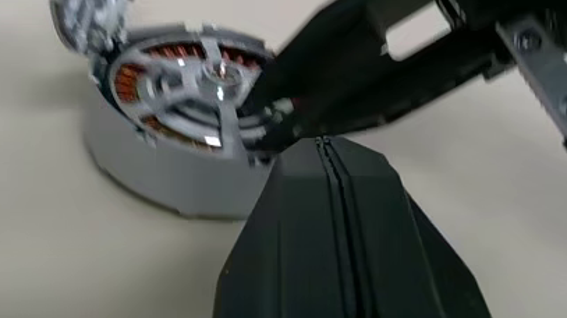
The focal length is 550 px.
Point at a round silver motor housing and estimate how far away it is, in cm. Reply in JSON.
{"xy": [167, 130], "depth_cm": 17.6}
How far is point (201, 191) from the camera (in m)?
0.17
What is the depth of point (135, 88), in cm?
18.7
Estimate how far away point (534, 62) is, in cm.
13.9
